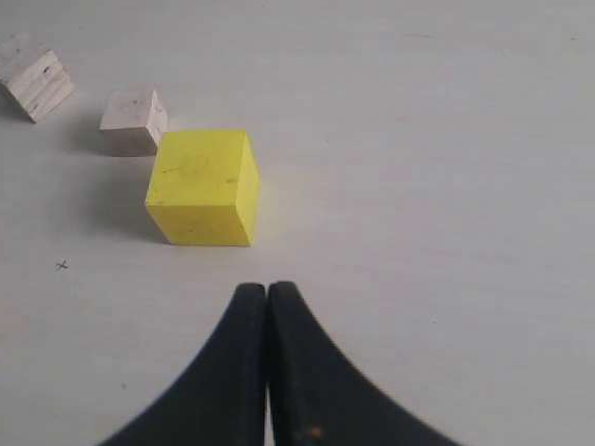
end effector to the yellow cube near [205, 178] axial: 0.211 metres
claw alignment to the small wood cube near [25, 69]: 0.197 metres left, 0.008 metres up
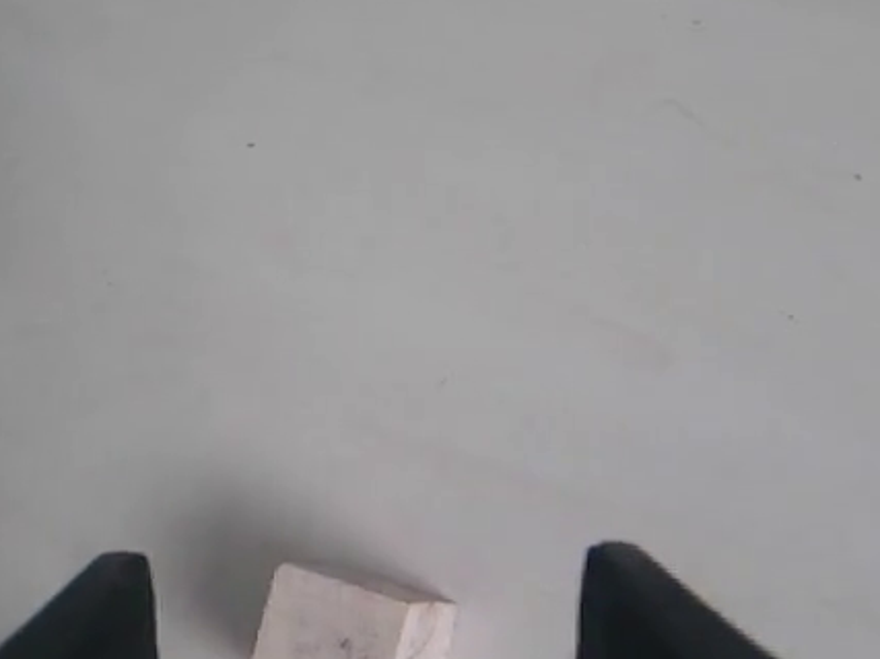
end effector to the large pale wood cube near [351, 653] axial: 0.109 metres
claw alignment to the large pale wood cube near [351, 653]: 0.001 metres left, 0.088 metres down
